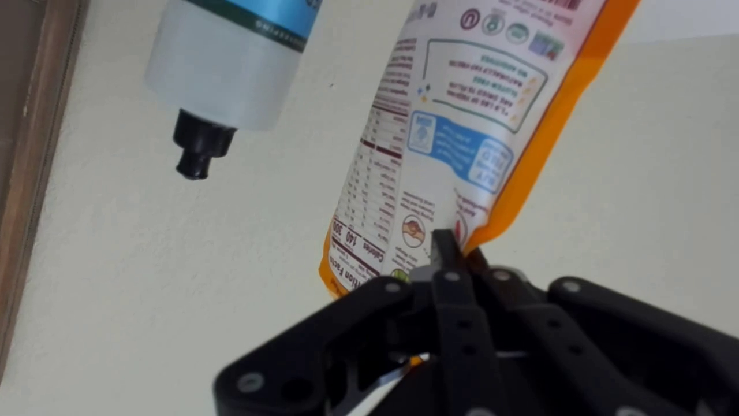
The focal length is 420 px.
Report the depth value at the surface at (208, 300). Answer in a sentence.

The camera is separated from the surface at (208, 300) by 57.4 cm.

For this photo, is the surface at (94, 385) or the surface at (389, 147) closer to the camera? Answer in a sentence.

For the surface at (94, 385) versus the surface at (389, 147), closer to the camera is the surface at (389, 147).

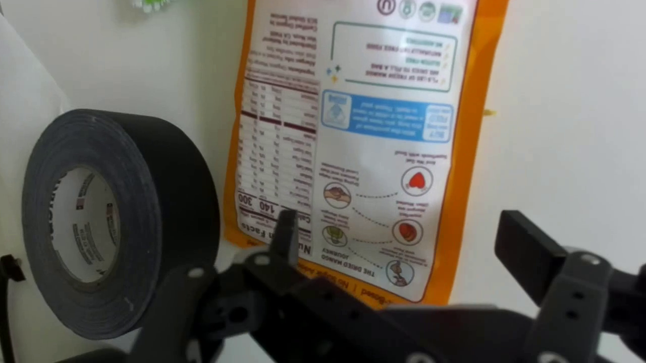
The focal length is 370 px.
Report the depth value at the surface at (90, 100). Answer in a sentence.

The camera is separated from the surface at (90, 100) by 31.8 cm.

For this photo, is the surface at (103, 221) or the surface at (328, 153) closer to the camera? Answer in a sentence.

For the surface at (103, 221) versus the surface at (328, 153), closer to the camera is the surface at (328, 153).

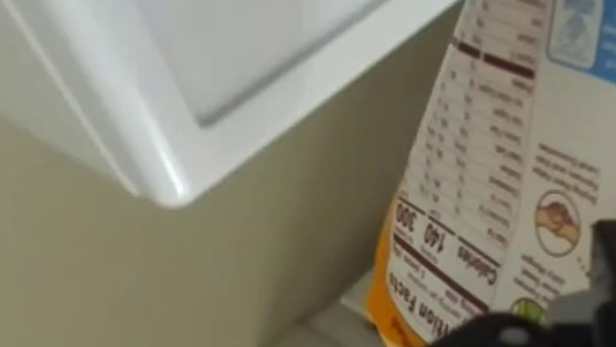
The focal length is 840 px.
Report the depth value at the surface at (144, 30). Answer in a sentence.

The camera is separated from the surface at (144, 30) by 23.4 cm.

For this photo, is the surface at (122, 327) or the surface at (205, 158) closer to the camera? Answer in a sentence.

For the surface at (122, 327) versus the surface at (205, 158), closer to the camera is the surface at (205, 158).

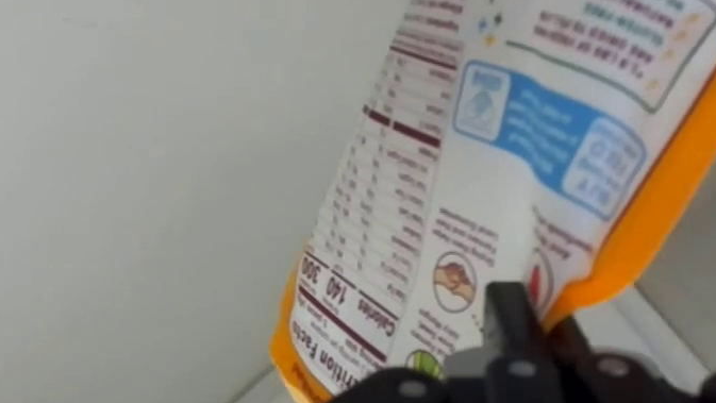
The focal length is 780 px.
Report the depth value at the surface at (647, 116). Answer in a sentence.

The camera is separated from the surface at (647, 116) by 14.6 cm.

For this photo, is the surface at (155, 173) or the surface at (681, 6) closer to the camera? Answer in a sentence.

For the surface at (155, 173) versus the surface at (681, 6), closer to the camera is the surface at (681, 6).

